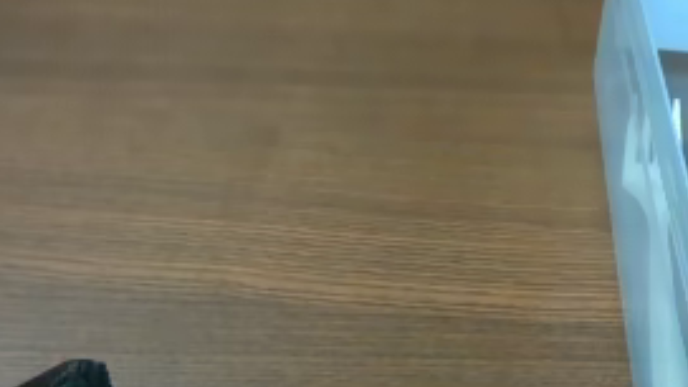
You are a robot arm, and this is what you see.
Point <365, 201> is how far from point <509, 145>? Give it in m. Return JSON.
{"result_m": 0.076}
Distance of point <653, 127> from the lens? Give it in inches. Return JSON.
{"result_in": 9.3}
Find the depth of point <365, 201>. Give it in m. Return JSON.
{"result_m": 0.354}
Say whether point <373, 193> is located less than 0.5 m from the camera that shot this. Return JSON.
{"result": true}
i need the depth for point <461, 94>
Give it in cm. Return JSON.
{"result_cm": 40.7}
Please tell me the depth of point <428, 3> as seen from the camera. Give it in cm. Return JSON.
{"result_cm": 47.3}
